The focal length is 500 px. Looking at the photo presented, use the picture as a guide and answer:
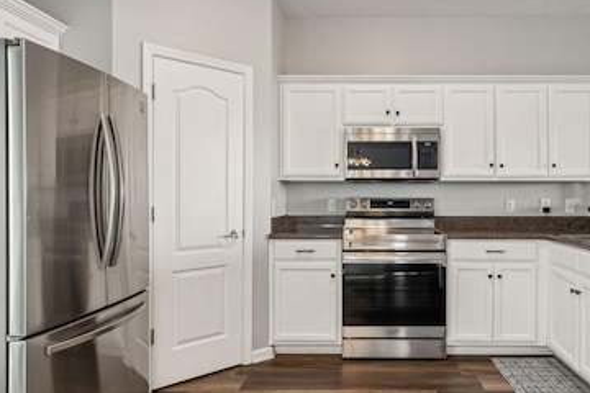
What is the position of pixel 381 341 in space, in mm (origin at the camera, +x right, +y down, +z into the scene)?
(650, 1080, 3697)

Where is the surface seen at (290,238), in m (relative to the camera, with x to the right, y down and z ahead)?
(-0.02, 0.32, 3.85)

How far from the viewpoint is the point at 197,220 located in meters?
3.51

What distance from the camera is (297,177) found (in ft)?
13.8

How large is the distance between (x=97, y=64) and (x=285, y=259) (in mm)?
1821

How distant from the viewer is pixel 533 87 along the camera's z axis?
12.9 ft

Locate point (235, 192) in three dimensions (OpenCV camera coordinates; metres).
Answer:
(-0.41, -0.03, 3.69)

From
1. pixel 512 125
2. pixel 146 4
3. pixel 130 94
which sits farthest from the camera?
pixel 512 125

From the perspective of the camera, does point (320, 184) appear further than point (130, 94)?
Yes

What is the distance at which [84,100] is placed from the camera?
2374mm

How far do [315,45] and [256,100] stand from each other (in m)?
1.11

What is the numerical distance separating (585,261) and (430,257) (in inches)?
43.1

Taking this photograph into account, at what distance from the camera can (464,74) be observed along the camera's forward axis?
4378 mm

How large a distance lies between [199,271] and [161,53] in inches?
56.9

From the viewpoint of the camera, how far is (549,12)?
13.8 feet

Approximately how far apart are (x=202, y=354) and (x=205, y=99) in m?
1.74

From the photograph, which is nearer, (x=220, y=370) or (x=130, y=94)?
(x=130, y=94)

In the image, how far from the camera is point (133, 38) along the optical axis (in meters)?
3.32

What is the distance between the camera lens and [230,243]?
366cm

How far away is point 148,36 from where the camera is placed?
3379 millimetres

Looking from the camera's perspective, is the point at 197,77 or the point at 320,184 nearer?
the point at 197,77

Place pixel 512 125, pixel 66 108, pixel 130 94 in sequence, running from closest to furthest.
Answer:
pixel 66 108, pixel 130 94, pixel 512 125

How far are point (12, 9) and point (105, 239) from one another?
133 cm
